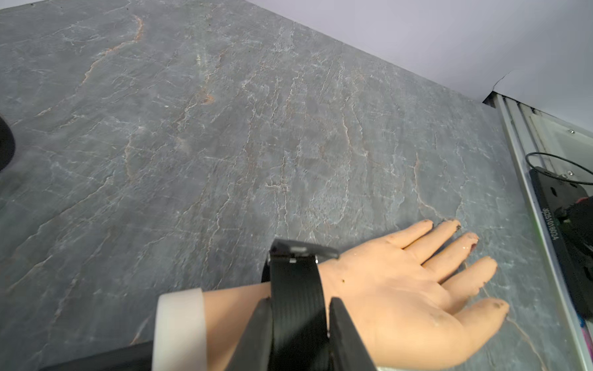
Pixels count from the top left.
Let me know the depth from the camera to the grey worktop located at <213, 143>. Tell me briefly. It's 233 millimeters away.
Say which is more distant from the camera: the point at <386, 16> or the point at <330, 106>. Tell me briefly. The point at <386, 16> sits farther back.
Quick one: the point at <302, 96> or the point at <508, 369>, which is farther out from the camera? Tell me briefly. The point at <302, 96> lies farther out.
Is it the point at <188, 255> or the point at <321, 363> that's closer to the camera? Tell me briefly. That would be the point at <321, 363>.
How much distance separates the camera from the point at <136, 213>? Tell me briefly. I'd estimate 177 millimeters.
